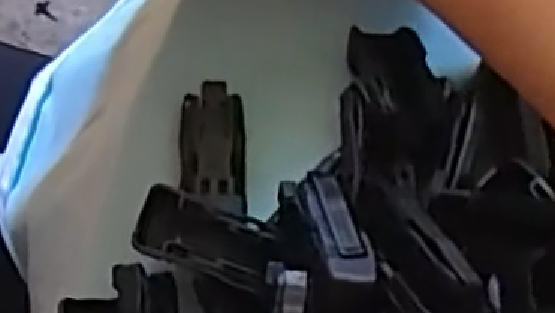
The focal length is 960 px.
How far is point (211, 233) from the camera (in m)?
0.276
